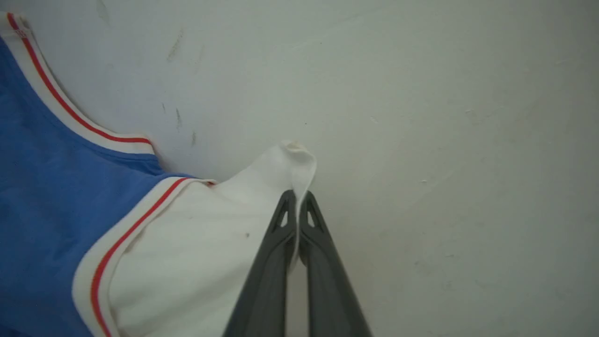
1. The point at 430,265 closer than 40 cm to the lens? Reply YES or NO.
YES.
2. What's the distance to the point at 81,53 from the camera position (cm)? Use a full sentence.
Measured from the camera, the point at 81,53 is 17.0 cm away.
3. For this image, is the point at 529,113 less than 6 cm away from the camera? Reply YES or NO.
NO.
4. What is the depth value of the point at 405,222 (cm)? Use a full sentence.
From the lens, the point at 405,222 is about 18.9 cm away.
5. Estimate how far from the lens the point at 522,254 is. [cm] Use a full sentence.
The range from the camera to the point at 522,254 is 18.4 cm.
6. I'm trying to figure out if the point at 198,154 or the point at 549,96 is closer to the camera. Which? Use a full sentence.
The nearer to the camera, of the point at 198,154 and the point at 549,96, is the point at 549,96.
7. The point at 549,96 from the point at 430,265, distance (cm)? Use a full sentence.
The direct distance between the point at 549,96 and the point at 430,265 works out to 15.5 cm.
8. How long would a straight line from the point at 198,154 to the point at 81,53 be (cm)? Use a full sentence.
Measured point to point, the point at 198,154 and the point at 81,53 are 11.5 cm apart.
